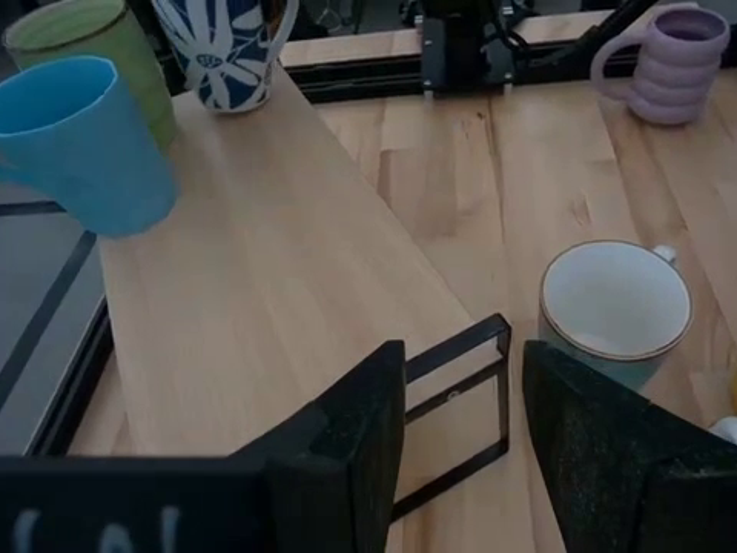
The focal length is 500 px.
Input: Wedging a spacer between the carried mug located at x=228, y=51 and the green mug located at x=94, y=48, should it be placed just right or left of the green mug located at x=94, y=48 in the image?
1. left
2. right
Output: 2.
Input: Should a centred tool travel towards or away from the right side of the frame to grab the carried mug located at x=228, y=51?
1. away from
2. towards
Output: 1.
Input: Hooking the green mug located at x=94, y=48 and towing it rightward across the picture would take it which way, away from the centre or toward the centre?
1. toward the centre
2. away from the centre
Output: 1.
